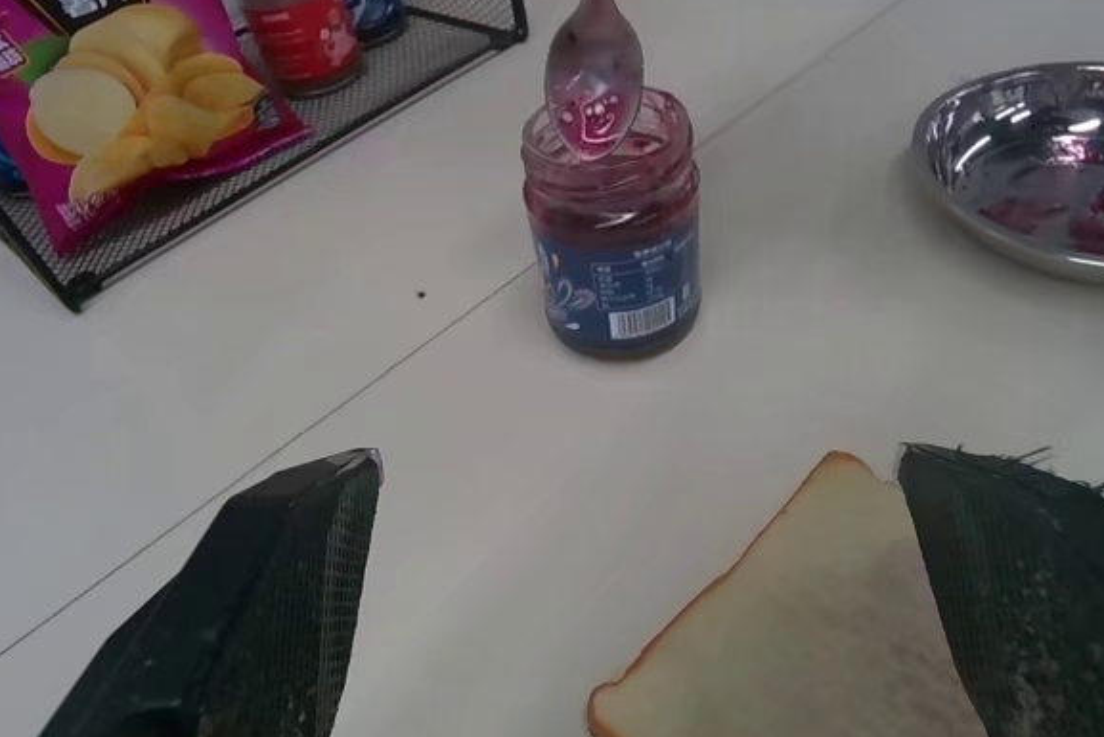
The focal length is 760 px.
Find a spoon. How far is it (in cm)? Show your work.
Position in the image: (594, 60)
Endpoints: (550, 50), (641, 50)
Span in the image = 641 - 550 = 91 px
Physical span ≈ 2.6 cm
Depth = focal length · physical span / span in the image = 760 · 2.6 / 91 = 21.7 cm
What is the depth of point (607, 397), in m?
0.266
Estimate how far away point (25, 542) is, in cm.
25.5
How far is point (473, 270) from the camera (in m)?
0.323
